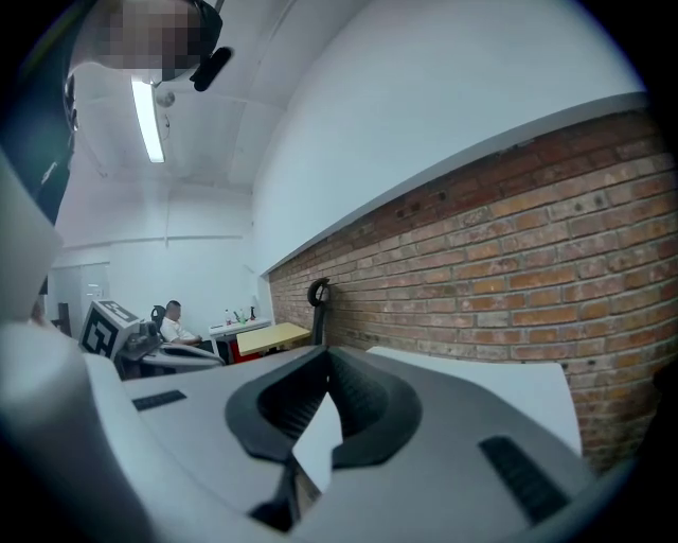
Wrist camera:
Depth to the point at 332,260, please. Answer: 108.3 centimetres.
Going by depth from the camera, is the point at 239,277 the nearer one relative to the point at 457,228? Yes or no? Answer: No.
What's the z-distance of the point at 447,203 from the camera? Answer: 50.5 centimetres.
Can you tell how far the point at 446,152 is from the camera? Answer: 36.8 centimetres.
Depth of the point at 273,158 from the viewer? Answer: 157.5 centimetres.
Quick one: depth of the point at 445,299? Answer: 53.6 centimetres.
